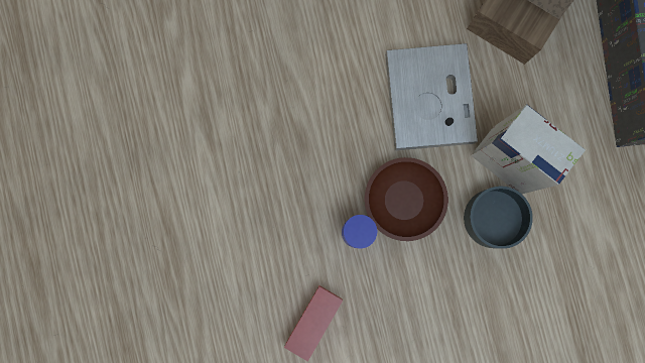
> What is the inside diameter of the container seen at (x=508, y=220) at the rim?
0.062 m.
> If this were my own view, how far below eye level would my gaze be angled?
85 deg.
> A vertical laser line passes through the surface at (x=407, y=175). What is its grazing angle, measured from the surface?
55 deg.
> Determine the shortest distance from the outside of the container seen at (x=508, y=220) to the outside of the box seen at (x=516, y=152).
0.007 m.
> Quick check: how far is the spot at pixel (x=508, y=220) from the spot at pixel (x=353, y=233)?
0.190 m.
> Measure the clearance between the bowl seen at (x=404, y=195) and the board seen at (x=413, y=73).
0.012 m.
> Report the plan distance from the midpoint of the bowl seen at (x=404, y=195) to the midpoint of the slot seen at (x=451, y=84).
0.139 m.
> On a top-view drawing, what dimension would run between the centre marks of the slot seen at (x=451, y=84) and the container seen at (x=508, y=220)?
0.157 m.
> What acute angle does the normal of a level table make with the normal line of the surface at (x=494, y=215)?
0 deg.
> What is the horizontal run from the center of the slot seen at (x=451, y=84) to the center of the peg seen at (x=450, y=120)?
0.043 m.
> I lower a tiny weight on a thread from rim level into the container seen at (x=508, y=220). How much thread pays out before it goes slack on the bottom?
0.031 m.
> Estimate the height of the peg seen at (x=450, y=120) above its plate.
0.010 m.
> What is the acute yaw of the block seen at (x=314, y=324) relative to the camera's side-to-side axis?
60 deg.
